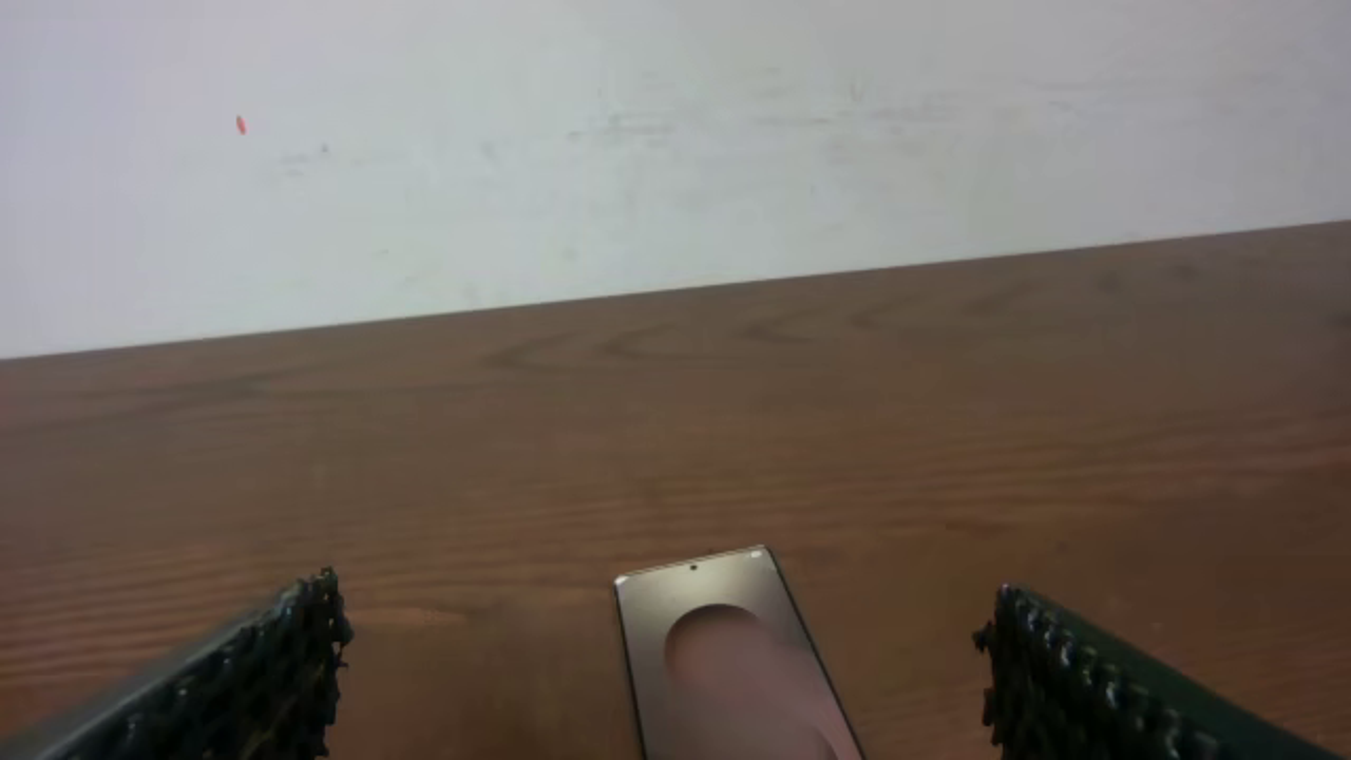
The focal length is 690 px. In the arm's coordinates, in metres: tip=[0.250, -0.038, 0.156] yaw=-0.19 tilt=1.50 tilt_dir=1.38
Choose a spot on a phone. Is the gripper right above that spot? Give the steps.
Phone: at (727, 659)
Going straight down, the gripper lands: below the image
Gap right in the image ≈ 0.015 m
Gap up in the image ≈ 0.122 m
Image right, in the arm's axes = (cos(yaw), sin(yaw)) = (cos(-0.19), sin(-0.19)) = (0.982, -0.189)
Image up, in the arm's axes = (-sin(yaw), cos(yaw)) = (0.189, 0.982)
Move = gap right × image right + gap up × image up = 0.015 × (0.982, -0.189) + 0.122 × (0.189, 0.982) = (0.038, 0.117) m
Goal = tip + move = (0.250, -0.038) + (0.038, 0.117) = (0.288, 0.079) m
Length of the move = √(0.038² + 0.117²) = 0.123 m
Lined up (within 0.02 m)? 0.123 ≥ 0.02, so no
